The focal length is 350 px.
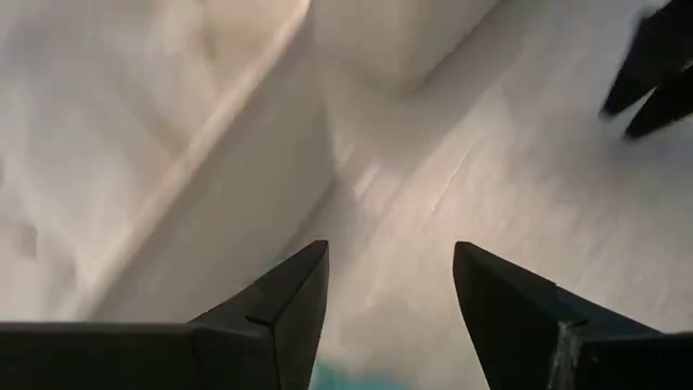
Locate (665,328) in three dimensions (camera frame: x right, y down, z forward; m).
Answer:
(0.287, 0.117, 0.315)

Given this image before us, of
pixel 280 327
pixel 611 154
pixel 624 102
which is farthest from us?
pixel 611 154

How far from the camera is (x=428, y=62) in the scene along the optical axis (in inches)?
14.88

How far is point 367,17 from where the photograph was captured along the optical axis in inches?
12.66

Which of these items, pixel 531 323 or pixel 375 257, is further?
pixel 375 257

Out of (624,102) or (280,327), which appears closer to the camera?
(280,327)

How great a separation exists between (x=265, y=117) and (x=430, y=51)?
0.244 metres

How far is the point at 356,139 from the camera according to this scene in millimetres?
407

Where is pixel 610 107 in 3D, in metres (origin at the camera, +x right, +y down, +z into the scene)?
(0.226, -0.079, 0.301)

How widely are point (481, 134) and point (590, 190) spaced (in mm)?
125

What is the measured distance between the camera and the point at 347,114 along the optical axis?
419 mm

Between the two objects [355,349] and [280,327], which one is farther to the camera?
[355,349]

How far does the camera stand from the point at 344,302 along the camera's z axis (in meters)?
0.351

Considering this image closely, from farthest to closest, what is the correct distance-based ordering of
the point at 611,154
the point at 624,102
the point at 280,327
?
the point at 611,154 → the point at 624,102 → the point at 280,327

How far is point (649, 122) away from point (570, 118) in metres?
0.077

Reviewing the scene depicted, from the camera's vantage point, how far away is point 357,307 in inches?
13.73

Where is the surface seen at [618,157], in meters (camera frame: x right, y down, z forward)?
(0.286, -0.044, 0.369)

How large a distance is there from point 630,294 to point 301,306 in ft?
1.242

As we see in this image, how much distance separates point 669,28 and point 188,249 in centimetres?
35.7

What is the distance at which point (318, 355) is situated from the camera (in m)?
0.338

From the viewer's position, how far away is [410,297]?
0.347m

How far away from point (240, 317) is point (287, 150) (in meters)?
0.179

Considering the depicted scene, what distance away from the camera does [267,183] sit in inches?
9.11
